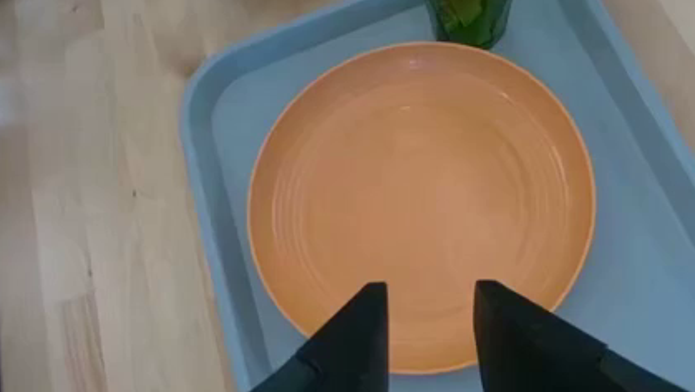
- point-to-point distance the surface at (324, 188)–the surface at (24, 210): 28.8 centimetres.
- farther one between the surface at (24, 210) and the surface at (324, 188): The surface at (24, 210).
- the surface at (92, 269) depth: 46.5 centimetres.
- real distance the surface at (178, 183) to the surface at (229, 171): 4.9 centimetres.
